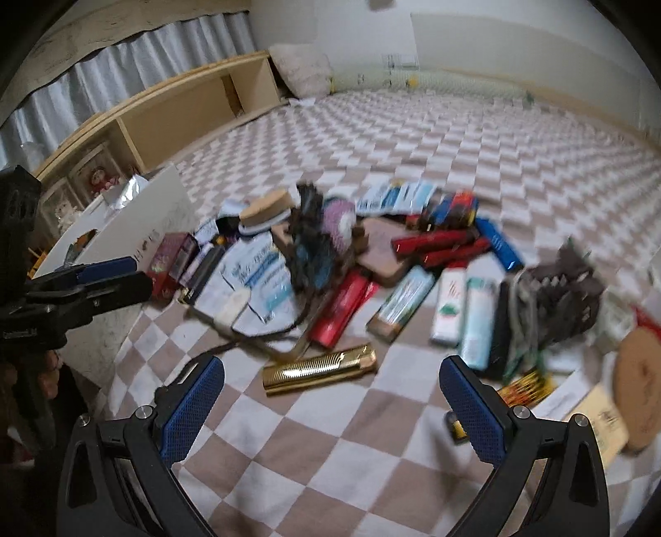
1. Is the spot at (185, 223) nearer than 0.17 m to the camera or not? (yes/no)
No
2. Could you tell me how far apart the spot at (348, 216) and the spot at (131, 247) really are? Round it. Answer in a sentence.
Measured point to point, the spot at (348, 216) and the spot at (131, 247) are 0.27 m apart.
3. How far back from the lens is the spot at (224, 78)? Round it. Answer in a sentence.
Relative to the camera, the spot at (224, 78) sits at a depth of 0.85 m.
4. Measure the straight-line distance from the spot at (126, 269) to the spot at (224, 78). Round it. Answer in a sentence.
A straight line from the spot at (126, 269) to the spot at (224, 78) would be 1.24 m long.
5. Is the camera more than 0.08 m away from the spot at (126, 269)? (yes/no)
Yes
